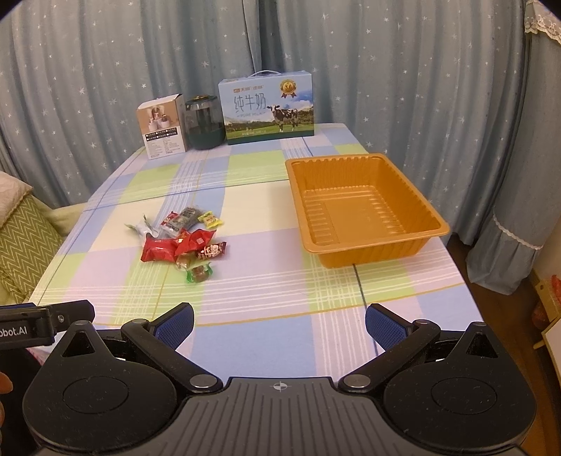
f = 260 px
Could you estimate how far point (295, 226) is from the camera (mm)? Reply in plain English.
The distance between the lens and point (295, 226) is 455 mm.
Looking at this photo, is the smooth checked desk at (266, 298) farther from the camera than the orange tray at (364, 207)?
No
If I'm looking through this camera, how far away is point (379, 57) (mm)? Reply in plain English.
Point (379, 57) appears at a camera distance of 743 mm.
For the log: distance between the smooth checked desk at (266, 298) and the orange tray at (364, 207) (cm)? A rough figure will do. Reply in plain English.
The smooth checked desk at (266, 298) and the orange tray at (364, 207) are 27 cm apart.
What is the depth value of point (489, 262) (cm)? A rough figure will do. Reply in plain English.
Looking through the camera, point (489, 262) is about 107 cm away.
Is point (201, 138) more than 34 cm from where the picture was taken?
Yes
